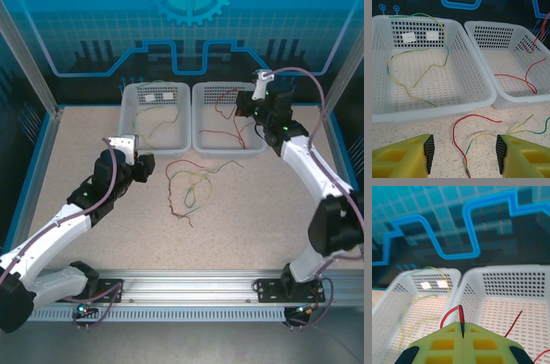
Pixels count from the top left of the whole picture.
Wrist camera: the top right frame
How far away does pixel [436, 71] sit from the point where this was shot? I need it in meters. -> Somewhere near 0.452 meters.
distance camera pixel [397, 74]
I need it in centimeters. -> Roughly 41.6 centimeters from the viewpoint.
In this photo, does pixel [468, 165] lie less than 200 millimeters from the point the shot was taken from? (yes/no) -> No.
